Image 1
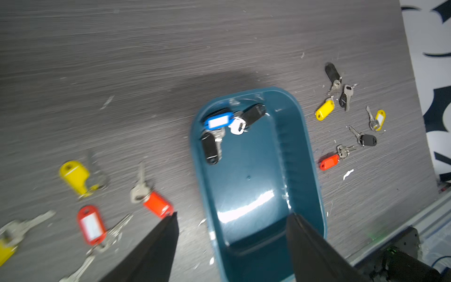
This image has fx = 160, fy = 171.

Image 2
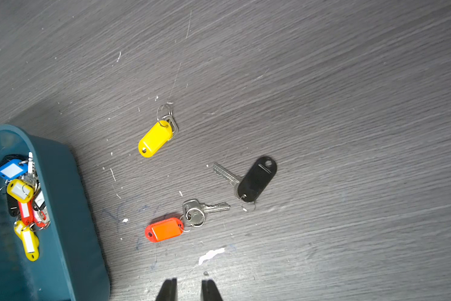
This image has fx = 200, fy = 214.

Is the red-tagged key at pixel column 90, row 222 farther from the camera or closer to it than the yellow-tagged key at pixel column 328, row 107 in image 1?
Closer

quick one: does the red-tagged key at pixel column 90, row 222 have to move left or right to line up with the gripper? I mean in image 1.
Right

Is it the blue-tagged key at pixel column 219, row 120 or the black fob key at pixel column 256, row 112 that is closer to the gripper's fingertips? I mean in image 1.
The blue-tagged key

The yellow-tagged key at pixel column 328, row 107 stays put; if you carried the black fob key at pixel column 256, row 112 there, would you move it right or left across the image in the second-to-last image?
Right

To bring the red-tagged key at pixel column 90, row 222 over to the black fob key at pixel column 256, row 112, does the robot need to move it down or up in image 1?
Up

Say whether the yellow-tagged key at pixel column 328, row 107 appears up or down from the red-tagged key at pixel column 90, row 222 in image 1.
Up

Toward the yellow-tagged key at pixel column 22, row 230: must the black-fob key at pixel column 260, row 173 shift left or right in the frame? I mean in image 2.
Left

